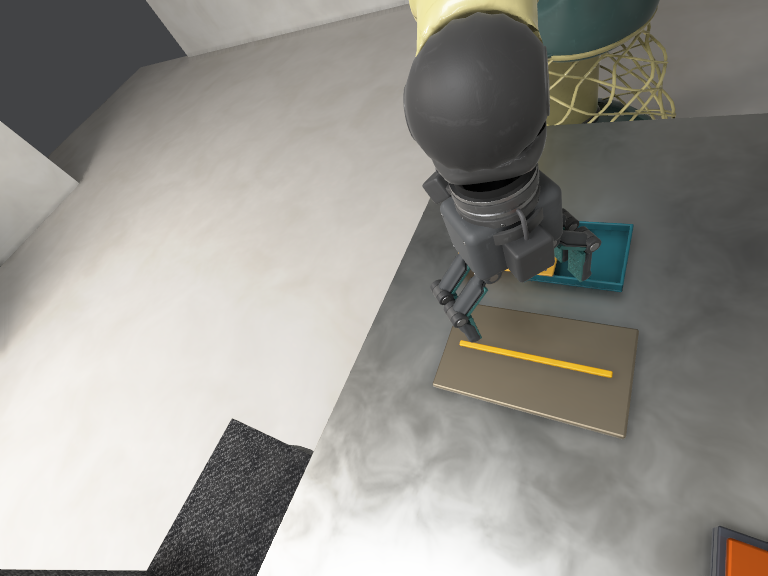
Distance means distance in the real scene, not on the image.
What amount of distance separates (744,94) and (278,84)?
9.775ft

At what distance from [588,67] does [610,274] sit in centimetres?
108.5

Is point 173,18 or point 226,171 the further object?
point 173,18

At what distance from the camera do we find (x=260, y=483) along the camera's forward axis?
0.834 meters

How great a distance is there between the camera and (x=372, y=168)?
2.175 meters

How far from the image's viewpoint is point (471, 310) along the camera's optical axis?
14.41 inches

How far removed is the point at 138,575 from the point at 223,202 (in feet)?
7.112

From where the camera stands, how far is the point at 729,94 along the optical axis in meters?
1.578

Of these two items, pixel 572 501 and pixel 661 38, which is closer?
pixel 572 501

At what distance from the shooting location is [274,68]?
3501 mm

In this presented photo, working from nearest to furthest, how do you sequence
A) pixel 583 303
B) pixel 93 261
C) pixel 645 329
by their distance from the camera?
pixel 645 329
pixel 583 303
pixel 93 261

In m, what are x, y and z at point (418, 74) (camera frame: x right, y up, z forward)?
(0.019, 0.119, 0.224)

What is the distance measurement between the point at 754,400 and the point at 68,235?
400.9 centimetres

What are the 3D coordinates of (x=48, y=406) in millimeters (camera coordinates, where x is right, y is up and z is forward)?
(-1734, -612, 2077)

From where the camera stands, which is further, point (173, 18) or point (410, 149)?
point (173, 18)

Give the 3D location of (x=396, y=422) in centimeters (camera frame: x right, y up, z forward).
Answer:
(1.6, -17.6, 52.5)

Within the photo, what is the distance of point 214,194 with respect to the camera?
8.732ft

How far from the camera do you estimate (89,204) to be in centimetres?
335.4

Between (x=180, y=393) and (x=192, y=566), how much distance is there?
1.126m

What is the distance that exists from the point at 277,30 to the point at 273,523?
4.371 meters

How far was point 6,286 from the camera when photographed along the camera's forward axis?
10.070 feet

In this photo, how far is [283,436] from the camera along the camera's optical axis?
1.473 metres

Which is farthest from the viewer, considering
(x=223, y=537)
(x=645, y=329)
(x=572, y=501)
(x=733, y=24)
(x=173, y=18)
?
(x=173, y=18)
